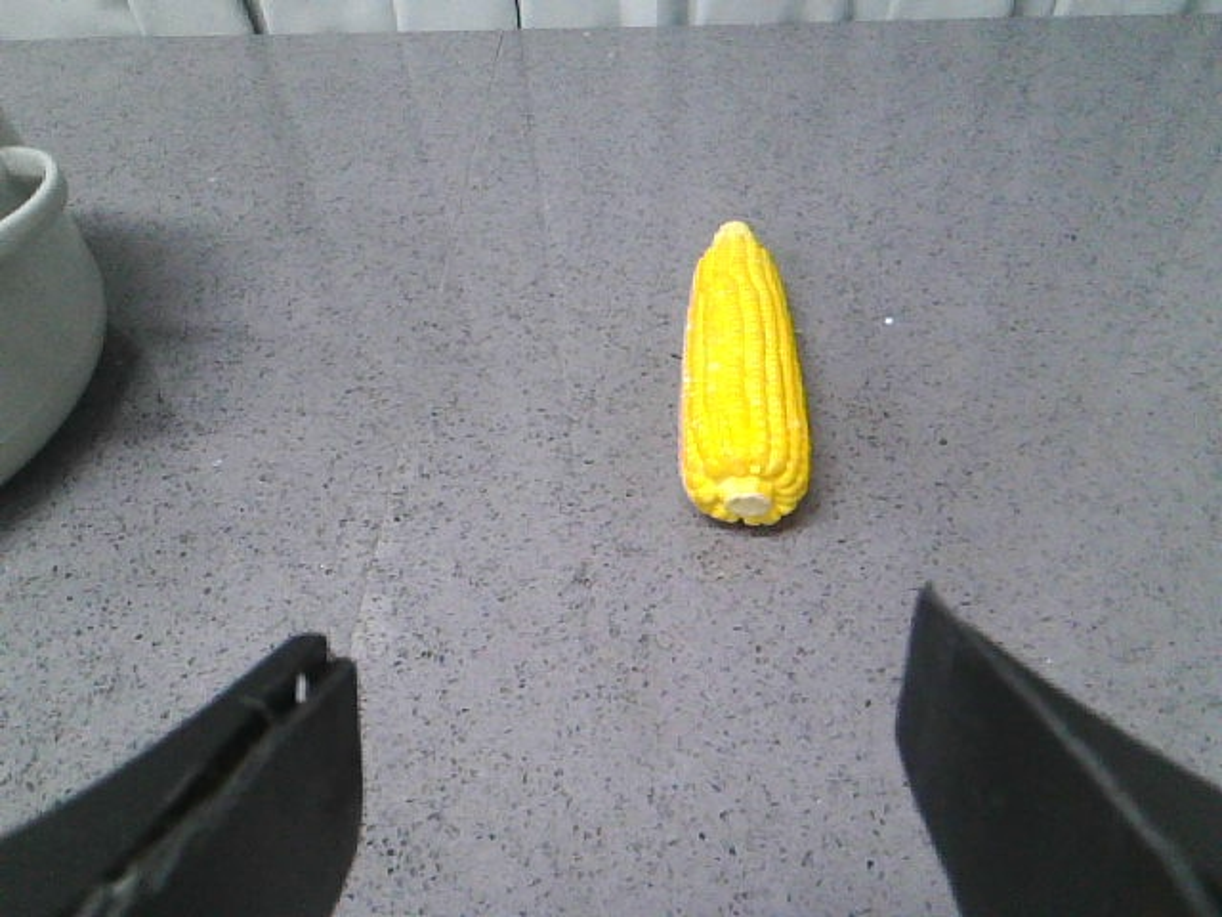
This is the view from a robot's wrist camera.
The corn measures 48 millimetres across.
The corn lies at roughly 357 millimetres from the camera.
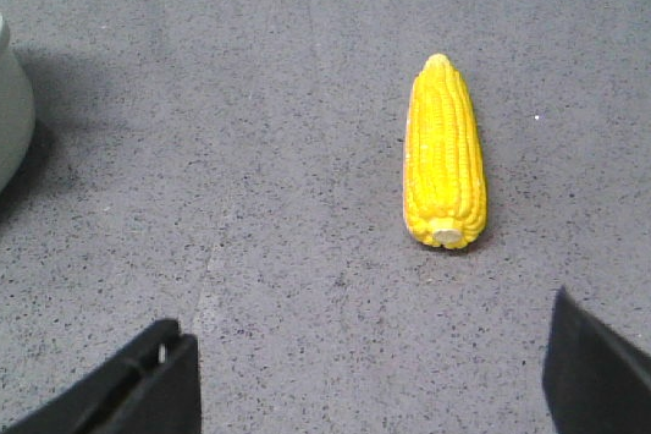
The corn lies at roughly 351 millimetres from the camera.
